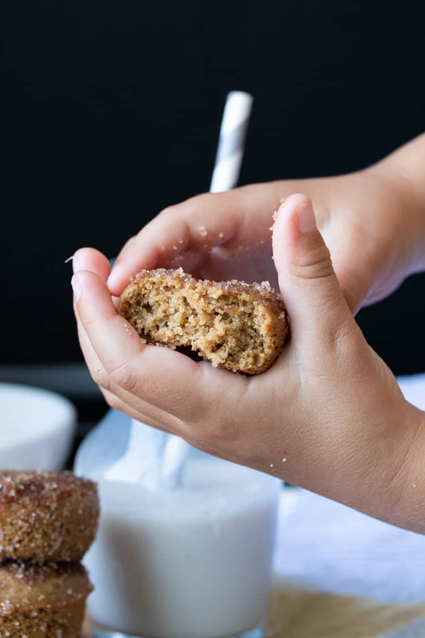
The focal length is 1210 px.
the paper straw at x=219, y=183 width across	0.2 inches
